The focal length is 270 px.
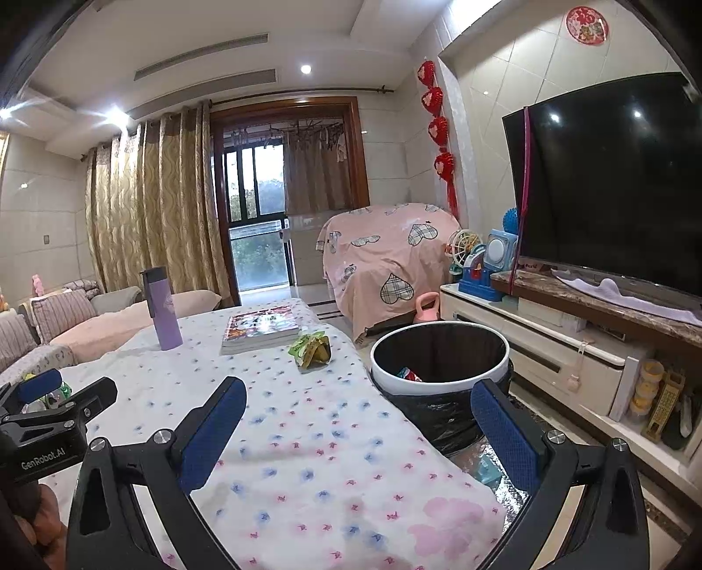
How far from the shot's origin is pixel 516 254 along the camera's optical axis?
0.94 metres

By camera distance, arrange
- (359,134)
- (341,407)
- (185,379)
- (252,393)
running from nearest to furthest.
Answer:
(341,407), (252,393), (185,379), (359,134)

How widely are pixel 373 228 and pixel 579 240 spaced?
1481 millimetres

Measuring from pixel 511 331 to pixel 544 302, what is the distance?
22.0 centimetres

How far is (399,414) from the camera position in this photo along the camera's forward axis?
28.2cm

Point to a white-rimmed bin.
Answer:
(440, 378)

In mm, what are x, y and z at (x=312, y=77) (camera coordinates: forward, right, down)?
(1881, -420, -2106)

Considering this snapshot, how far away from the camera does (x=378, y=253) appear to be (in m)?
1.77

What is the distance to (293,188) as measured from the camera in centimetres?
352.4

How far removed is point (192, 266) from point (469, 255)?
225.3 cm

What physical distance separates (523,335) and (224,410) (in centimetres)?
108.5

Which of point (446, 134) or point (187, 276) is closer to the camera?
point (446, 134)

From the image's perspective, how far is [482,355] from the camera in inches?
15.93

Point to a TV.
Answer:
(614, 184)

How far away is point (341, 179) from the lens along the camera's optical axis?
11.893 ft

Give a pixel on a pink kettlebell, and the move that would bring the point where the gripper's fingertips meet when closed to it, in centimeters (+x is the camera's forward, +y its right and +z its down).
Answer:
[427,308], offset (155.5, 44.8, 1.3)

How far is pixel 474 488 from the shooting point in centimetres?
17.0

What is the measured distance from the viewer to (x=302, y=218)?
11.999 ft

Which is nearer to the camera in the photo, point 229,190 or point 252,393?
point 252,393

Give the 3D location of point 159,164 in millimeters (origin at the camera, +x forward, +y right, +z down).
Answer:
(1807, -1872, -1297)
